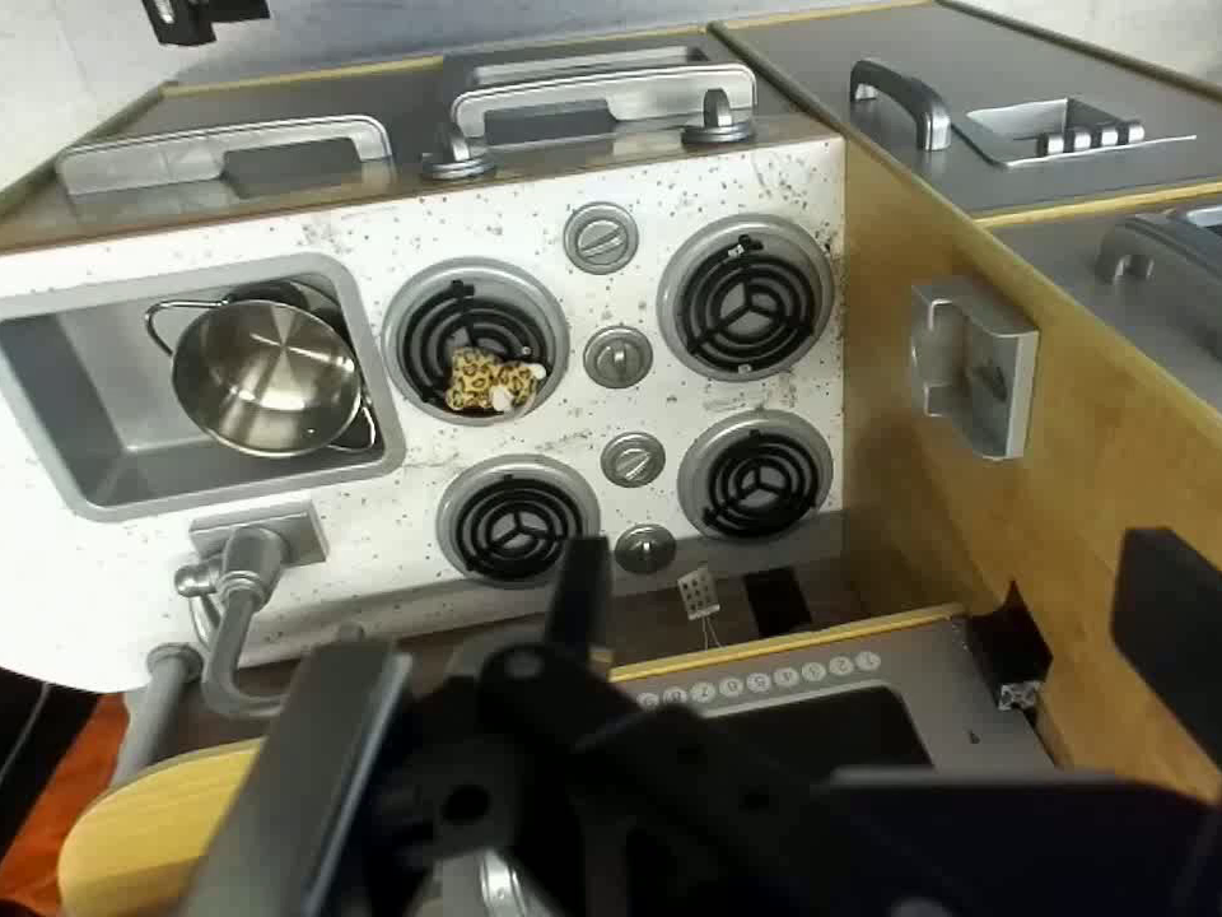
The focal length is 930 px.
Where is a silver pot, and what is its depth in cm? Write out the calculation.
Position in the image: (264, 378)
Edge pixels: (173, 381), (357, 367)
Span in the image = √((357 − 173)² + (381 − 367)²) = 185 px
True span ≈ 13.0 cm
Distance = focal length × true span / span in the image = 930 × 13.0 / 185 = 65.4 cm
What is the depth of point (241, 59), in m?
1.032
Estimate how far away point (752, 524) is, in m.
0.800
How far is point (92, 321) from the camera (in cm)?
67.1
